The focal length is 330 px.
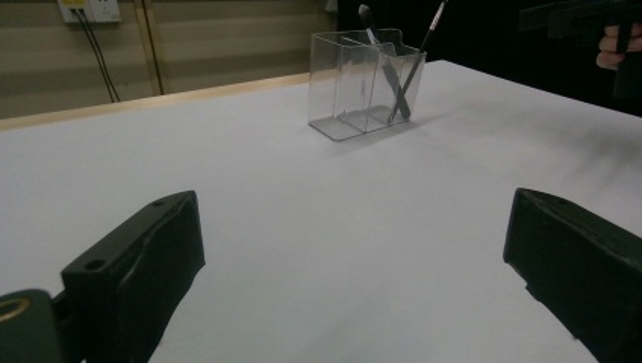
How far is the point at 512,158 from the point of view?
35.9cm

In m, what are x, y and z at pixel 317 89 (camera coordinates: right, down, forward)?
(-0.003, -0.098, 0.353)

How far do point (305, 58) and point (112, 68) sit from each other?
89.2cm

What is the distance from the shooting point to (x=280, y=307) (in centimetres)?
18.6

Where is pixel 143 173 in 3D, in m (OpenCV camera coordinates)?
(-0.154, -0.007, 0.284)

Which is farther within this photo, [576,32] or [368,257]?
[576,32]

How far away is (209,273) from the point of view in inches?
7.99

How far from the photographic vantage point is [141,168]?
289 mm

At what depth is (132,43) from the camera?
4.064ft

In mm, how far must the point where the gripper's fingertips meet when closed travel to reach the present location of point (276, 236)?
131

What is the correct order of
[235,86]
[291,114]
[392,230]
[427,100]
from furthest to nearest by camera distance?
[235,86]
[427,100]
[291,114]
[392,230]

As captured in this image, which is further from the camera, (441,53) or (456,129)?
(441,53)

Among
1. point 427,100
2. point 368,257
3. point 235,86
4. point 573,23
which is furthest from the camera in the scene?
point 235,86

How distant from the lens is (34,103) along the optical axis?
1137mm

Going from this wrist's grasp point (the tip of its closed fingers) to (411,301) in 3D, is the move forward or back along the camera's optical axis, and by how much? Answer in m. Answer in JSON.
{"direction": "forward", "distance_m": 0.084}

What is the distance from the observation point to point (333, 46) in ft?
1.028

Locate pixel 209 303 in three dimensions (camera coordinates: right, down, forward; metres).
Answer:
(-0.062, 0.069, 0.185)

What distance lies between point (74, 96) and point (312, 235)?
136.6 cm

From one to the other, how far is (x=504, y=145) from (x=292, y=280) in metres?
0.311

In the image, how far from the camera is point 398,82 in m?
0.366

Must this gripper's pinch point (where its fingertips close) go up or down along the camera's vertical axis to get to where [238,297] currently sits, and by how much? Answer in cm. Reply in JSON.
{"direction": "down", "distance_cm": 6.1}

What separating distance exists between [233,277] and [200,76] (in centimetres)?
144.1

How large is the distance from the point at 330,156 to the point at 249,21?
136.4 centimetres

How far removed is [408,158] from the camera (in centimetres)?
34.0

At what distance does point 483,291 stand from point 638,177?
276 millimetres

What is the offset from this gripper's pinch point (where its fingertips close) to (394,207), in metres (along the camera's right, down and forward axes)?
(0.051, 0.016, 0.158)
